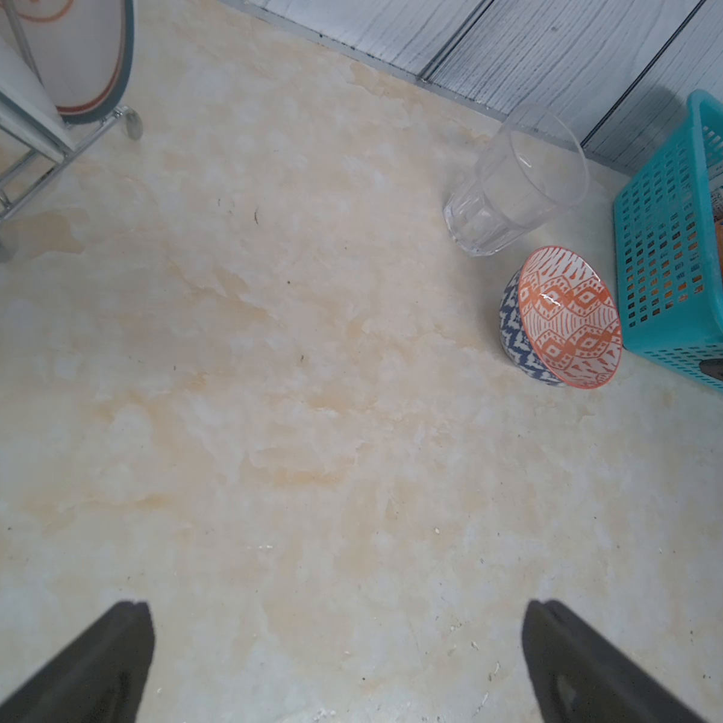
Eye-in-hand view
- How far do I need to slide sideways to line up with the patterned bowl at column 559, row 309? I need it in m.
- 0.207 meters right.
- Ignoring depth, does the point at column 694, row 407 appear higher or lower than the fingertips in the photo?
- Higher.
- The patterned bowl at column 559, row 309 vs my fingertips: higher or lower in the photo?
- Higher.
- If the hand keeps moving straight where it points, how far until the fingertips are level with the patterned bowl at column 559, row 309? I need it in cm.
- 28.1 centimeters.
